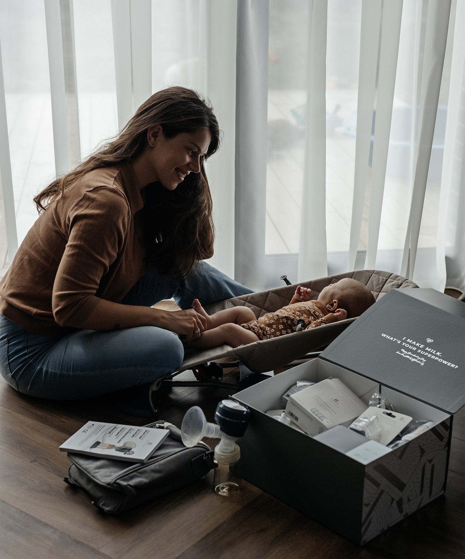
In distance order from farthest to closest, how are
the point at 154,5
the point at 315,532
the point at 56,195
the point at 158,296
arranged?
the point at 154,5
the point at 158,296
the point at 56,195
the point at 315,532

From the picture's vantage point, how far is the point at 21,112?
2318 millimetres

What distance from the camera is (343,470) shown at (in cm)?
103

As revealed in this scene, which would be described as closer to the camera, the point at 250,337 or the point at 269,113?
the point at 250,337

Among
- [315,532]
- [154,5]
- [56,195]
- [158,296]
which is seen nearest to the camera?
[315,532]

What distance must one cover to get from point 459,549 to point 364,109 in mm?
2215

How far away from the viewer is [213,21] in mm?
2377

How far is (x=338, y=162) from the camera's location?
284cm

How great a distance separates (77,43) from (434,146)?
200cm

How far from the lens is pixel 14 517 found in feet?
3.77

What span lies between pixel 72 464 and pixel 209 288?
3.08 ft

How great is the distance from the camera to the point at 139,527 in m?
1.14

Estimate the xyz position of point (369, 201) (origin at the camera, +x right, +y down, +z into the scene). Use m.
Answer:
(0.78, -0.44, 2.96)

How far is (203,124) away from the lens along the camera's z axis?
1.58 metres

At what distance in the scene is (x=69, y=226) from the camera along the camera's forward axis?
148cm

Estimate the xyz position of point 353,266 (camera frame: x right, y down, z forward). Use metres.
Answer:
(0.69, -0.07, 2.94)

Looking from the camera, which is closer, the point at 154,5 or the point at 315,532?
the point at 315,532

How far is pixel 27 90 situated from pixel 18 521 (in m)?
1.84

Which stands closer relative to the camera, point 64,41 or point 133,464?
point 133,464

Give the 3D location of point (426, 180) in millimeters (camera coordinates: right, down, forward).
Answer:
(1092, -557, 2918)

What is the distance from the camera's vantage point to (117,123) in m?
2.41

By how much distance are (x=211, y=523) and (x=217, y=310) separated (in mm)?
997

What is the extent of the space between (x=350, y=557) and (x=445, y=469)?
33 centimetres
